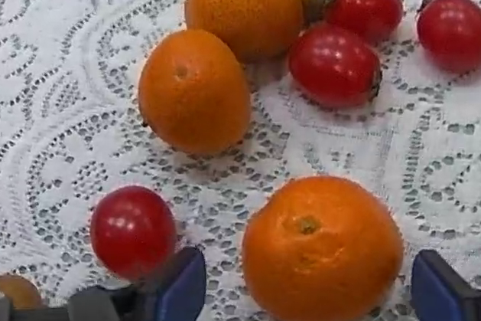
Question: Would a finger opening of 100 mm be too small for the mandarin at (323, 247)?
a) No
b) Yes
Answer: a

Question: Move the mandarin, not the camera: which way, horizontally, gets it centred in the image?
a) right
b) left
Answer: b

